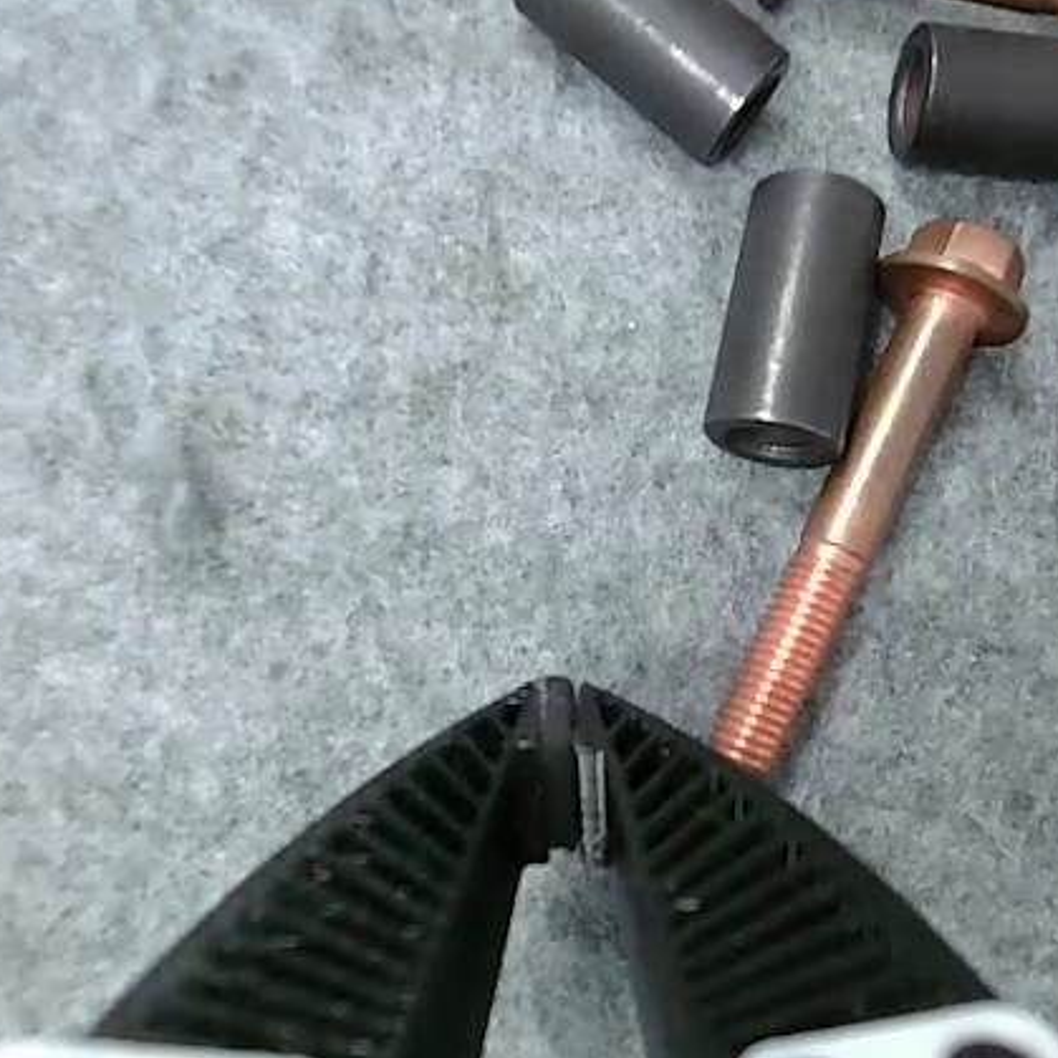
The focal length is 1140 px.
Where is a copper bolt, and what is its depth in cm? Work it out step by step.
Location: (948, 286)
Edge pixels: (719, 712), (990, 230)
Size in pixels = sqrt((990 - 719)^2 + (712 - 230)^2) = 553 px
Real size ≈ 6.7 cm
Depth = focal length * real size / size in pixels = 1140 * 6.7 / 553 = 13.8 cm
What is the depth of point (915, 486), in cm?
15.4
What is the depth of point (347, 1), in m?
0.16
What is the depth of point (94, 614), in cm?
14.2
